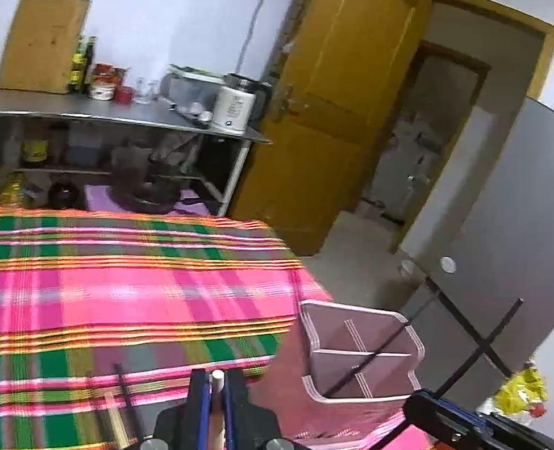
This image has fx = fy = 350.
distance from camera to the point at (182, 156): 1.58 m
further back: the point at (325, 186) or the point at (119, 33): the point at (325, 186)
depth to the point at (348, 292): 2.14 m
